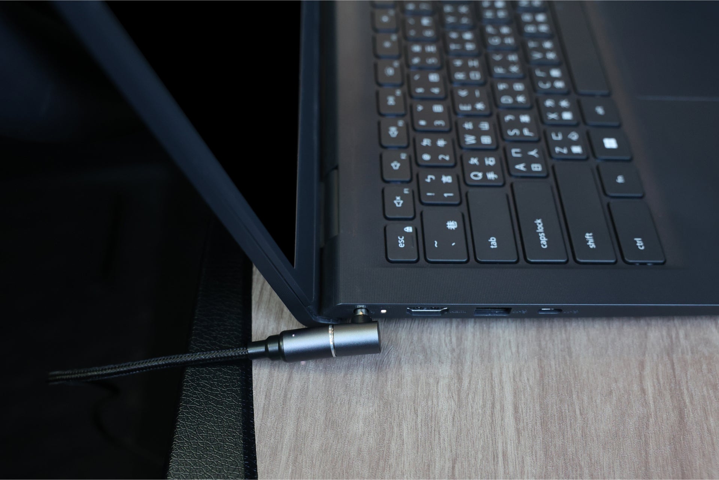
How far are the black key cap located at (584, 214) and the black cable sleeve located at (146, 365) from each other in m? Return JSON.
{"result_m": 0.172}

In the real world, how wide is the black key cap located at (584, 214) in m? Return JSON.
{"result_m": 0.014}

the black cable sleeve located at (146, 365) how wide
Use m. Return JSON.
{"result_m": 0.004}

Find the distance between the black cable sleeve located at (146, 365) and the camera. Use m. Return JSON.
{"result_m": 0.244}

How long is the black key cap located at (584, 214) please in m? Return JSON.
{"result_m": 0.040}

